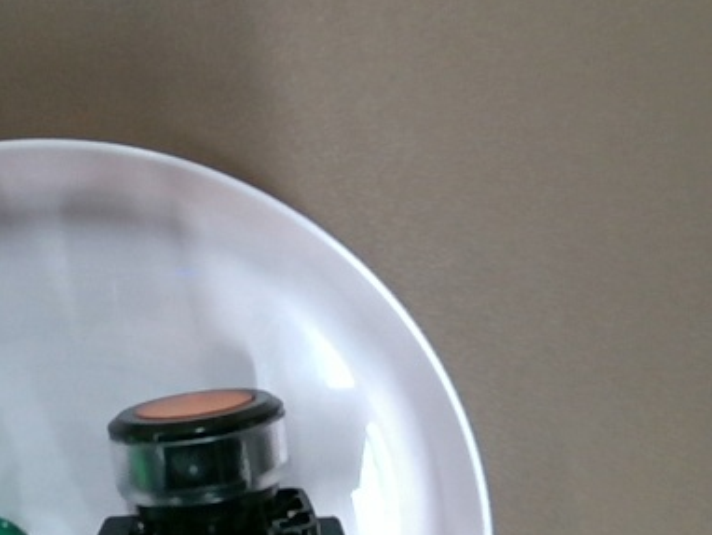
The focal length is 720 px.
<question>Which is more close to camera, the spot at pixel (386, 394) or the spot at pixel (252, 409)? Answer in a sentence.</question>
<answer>The nearer to the camera, of the spot at pixel (386, 394) and the spot at pixel (252, 409), is the spot at pixel (252, 409).</answer>
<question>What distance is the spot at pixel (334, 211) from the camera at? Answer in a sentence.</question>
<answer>The spot at pixel (334, 211) has a depth from the camera of 16.4 cm.</answer>
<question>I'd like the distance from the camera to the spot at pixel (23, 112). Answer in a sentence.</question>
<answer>The camera is separated from the spot at pixel (23, 112) by 14.9 cm.</answer>
